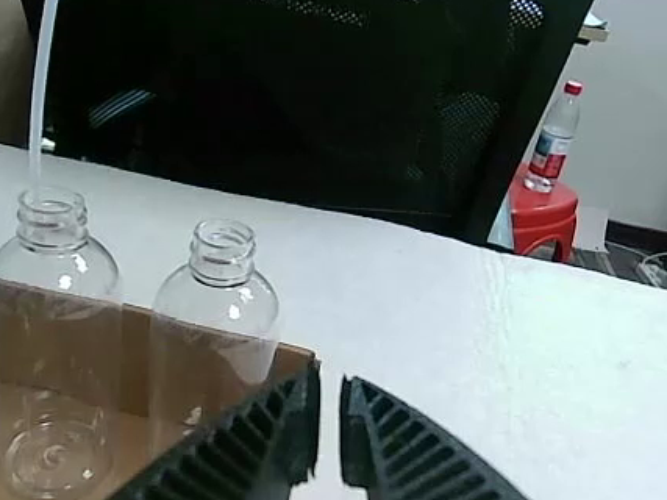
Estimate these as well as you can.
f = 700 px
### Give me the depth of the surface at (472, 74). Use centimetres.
55.0 centimetres

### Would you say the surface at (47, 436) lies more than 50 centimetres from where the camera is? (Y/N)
N

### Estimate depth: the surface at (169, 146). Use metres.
0.636 metres

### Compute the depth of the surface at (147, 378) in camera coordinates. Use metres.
0.271 metres

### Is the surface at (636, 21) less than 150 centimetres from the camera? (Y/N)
N

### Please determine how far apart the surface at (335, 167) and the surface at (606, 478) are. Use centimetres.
39.3 centimetres

